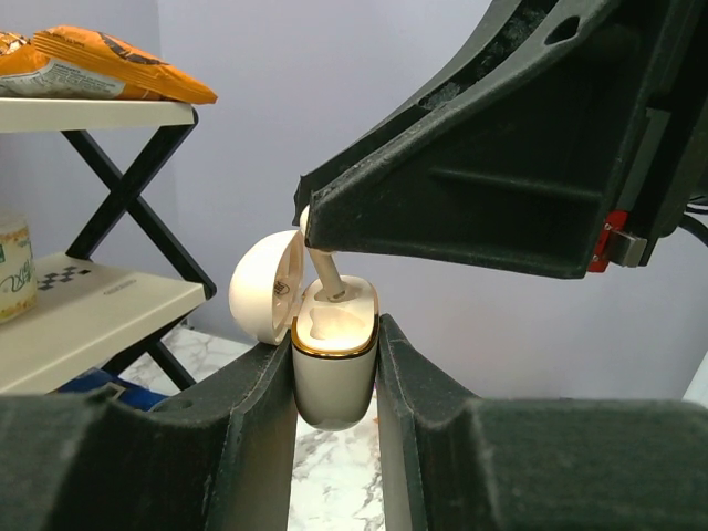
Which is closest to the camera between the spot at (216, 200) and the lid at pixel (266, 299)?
The nearer one is the lid at pixel (266, 299).
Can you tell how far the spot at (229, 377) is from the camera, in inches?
Maybe 3.4 in.
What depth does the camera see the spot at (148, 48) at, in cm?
It's roughly 72.2 cm from the lens.
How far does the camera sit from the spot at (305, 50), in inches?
Estimated at 26.0 in.
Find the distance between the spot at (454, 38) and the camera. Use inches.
It's roughly 23.3 in from the lens.
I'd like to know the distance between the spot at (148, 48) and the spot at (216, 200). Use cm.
About 27.3 cm, straight-line.
